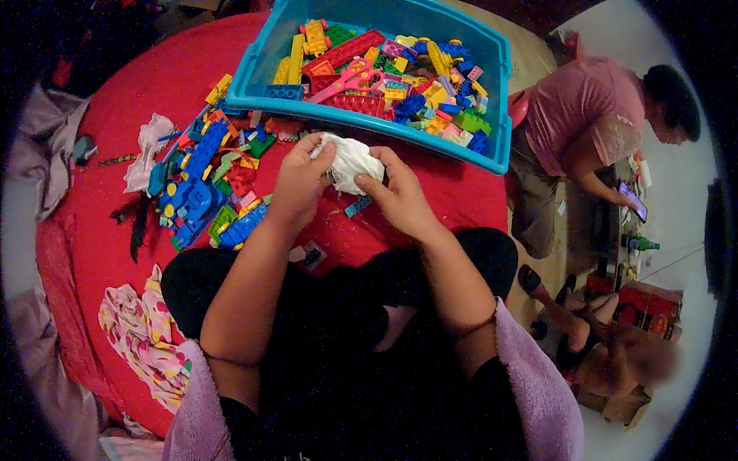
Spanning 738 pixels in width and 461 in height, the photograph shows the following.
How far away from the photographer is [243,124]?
34.0 cm

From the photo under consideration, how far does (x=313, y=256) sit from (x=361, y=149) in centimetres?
23.6

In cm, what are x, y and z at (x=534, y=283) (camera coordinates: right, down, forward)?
(106.2, 26.9, 117.2)

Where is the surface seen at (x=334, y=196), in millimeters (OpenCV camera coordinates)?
(-51, -76, 405)

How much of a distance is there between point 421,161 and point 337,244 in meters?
0.228

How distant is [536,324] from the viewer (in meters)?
1.195

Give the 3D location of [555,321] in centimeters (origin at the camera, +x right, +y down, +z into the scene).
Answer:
(127.1, 54.1, 111.6)

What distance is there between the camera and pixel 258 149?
0.359m

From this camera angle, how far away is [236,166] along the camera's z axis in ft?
1.156

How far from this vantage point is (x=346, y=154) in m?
0.250

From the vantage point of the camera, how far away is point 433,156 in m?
0.438

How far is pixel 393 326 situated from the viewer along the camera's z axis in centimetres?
40.3

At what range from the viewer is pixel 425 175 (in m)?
0.440

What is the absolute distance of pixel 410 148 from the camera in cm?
43.8
